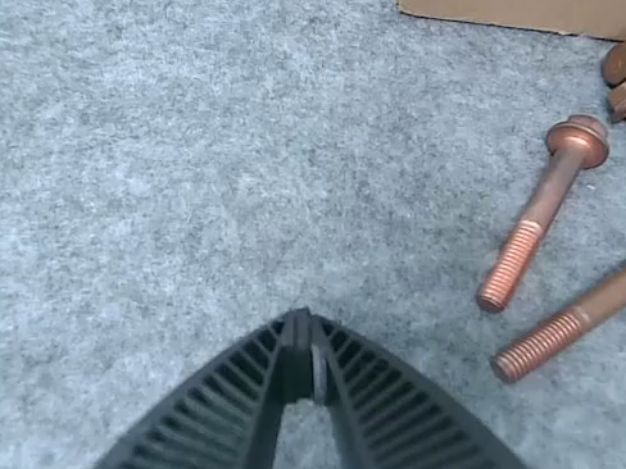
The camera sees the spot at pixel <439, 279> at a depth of 17.8 cm.
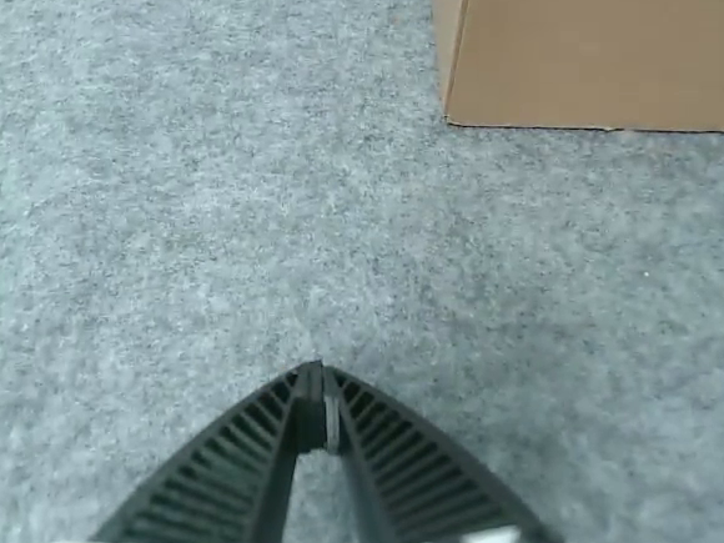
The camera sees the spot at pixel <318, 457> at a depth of 16.7 cm.
